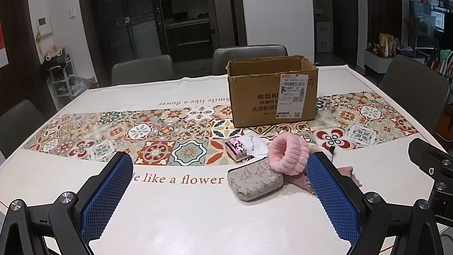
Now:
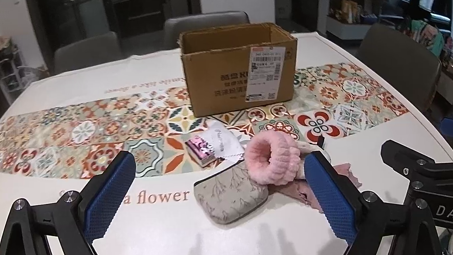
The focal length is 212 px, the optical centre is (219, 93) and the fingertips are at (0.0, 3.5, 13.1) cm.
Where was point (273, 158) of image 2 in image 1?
[287, 151]
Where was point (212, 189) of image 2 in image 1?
[241, 175]
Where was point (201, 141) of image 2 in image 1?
[238, 142]
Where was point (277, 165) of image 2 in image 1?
[290, 156]
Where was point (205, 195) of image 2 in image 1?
[235, 178]
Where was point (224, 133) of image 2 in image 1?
[256, 138]
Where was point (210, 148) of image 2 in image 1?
[244, 148]
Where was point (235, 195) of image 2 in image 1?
[258, 179]
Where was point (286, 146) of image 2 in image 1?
[298, 143]
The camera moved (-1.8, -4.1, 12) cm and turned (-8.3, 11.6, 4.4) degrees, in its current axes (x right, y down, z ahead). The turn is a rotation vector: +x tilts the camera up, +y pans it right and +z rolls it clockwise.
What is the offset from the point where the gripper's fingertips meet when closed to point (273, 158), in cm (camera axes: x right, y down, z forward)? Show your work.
Same point in image 1: (287, 151)
Lens distortion: small
With the camera's turn undone = (287, 151) rotated by (8.3, -11.6, -4.4) degrees = (244, 114)
Parallax in y = 114 - 158 = -44 px
Pixels from centre = 114 - 93 = 21 px
Depth = (focal length * move down - pixels from centre * move ahead) / parallax = (212 * (-4.1) - 21 * 12) / (-44) = (-869.2 - 252) / (-44) = -1121.2 / (-44) = 25.5 cm
Right of the camera ≈ 6.8 cm
Down from the camera ≈ 8.4 cm
Offset = (right, down, depth) - fingertips = (6.8, 8.4, 25.5) - (0.0, 3.5, 13.1) = (6.8, 4.9, 12.4) cm
Between the fingers? no
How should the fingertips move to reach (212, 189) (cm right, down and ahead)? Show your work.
Same point in image 1: (241, 175)
Lens distortion: small
With the camera's turn undone = (241, 175) rotated by (8.3, -11.6, -4.4) degrees = (203, 141)
Parallax in y = 141 - 189 = -48 px
Pixels from centre = 141 - 93 = 48 px
Depth = (focal length * move down - pixels from centre * move ahead) / parallax = (212 * (-4.1) - 48 * 12) / (-48) = (-869.2 - 576) / (-48) = -1445.2 / (-48) = 30.1 cm
Right of the camera ≈ -1.0 cm
Down from the camera ≈ 14.7 cm
Offset = (right, down, depth) - fingertips = (-1.0, 14.7, 30.1) - (0.0, 3.5, 13.1) = (-1.0, 11.2, 17.0) cm
Between the fingers? no
